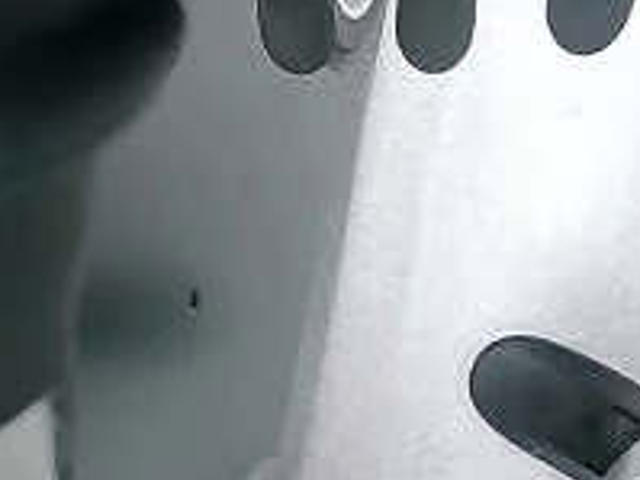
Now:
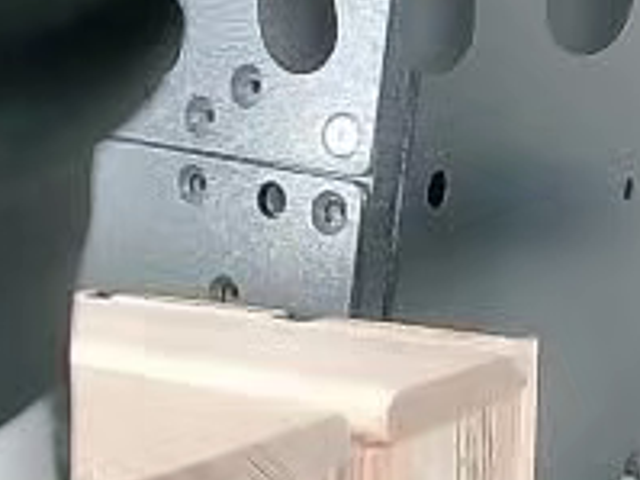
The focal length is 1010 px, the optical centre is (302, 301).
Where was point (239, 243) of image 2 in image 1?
out of view
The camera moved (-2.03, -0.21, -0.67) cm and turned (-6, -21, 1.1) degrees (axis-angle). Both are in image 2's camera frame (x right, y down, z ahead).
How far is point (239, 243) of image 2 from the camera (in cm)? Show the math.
In image 1: out of view, so can't triangulate
Estimated depth ≈ 27.4 cm
